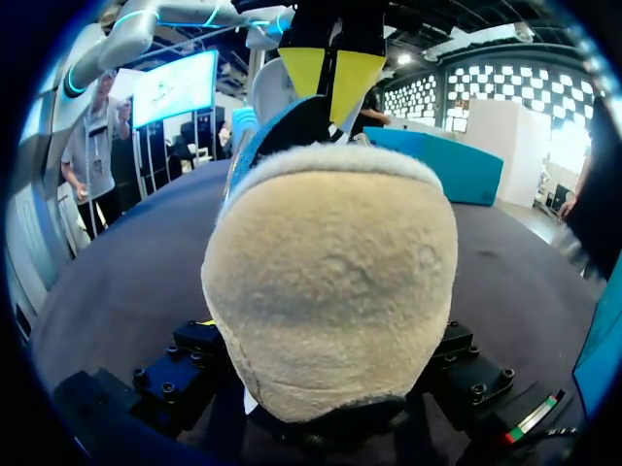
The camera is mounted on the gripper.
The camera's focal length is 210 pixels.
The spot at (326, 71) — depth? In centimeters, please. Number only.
6.3
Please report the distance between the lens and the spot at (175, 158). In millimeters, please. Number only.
2457
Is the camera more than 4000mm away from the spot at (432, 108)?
Yes
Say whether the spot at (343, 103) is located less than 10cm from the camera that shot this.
Yes
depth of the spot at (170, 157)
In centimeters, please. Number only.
232.4
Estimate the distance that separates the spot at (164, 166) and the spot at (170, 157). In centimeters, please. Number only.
25.9
